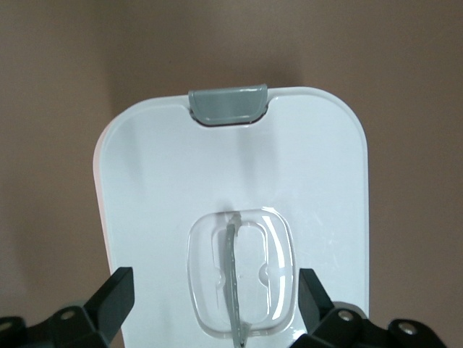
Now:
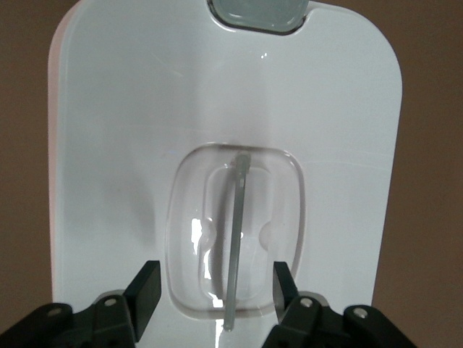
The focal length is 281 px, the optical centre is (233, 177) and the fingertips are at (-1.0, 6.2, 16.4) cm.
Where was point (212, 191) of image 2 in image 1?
[217, 246]
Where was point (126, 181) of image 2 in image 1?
[154, 246]
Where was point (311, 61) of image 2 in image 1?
[278, 137]
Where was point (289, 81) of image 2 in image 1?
[262, 156]
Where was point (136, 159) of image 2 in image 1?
[159, 231]
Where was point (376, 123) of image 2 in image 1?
[344, 176]
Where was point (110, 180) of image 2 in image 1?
[143, 246]
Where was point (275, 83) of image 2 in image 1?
[252, 159]
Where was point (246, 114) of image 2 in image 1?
[233, 187]
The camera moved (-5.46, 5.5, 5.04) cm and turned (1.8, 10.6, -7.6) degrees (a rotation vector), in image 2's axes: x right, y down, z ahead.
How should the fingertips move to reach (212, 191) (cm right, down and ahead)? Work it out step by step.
Match in image 1: (217, 246)
Lens distortion: small
Corrected for the turn = (217, 246) rotated by (-1.8, -10.6, 7.6) degrees = (153, 251)
Shift in y = 251 − 191 = 60 px
Pixels from centre = 251 − 177 = 74 px
Depth = (focal length × move down − pixels from centre × move ahead) / shift = (281 × 5.5 − 74 × 5.04) / 60 = (1545.5 − 372.96) / 60 = 1172.54 / 60 = 19.5 cm
Right of the camera = (x − centre x) × depth / focal length = (212 − 233) × 19.5 / 281 = -1.5 cm
Down from the camera = (y − centre y) × depth / focal length = (191 − 177) × 19.5 / 281 = 1.0 cm
From the fingertips = (right, down, depth) − fingertips = (-1.5, 1.0, 19.5) − (-1.0, 6.2, 16.4) = (-0.5, -5.2, 3.1) cm
Would the fingertips close on that exact spot? no
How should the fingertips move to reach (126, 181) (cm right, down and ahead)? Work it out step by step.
Match in image 1: (154, 246)
Lens distortion: small
Corrected for the turn = (154, 246) rotated by (-1.8, -10.6, 7.6) degrees = (83, 245)
Shift in y = 245 − 181 = 64 px
Pixels from centre = 245 − 177 = 68 px
Depth = (focal length × move down − pixels from centre × move ahead) / shift = (281 × 5.5 − 68 × 5.04) / 64 = (1545.5 − 342.72) / 64 = 1202.78 / 64 = 18.8 cm
Right of the camera = (x − centre x) × depth / focal length = (126 − 233) × 18.8 / 281 = -7.2 cm
Down from the camera = (y − centre y) × depth / focal length = (181 − 177) × 18.8 / 281 = 0.3 cm
From the fingertips = (right, down, depth) − fingertips = (-7.2, 0.3, 18.8) − (-1.0, 6.2, 16.4) = (-6.2, -5.9, 2.4) cm
Would the fingertips close on that exact spot? no
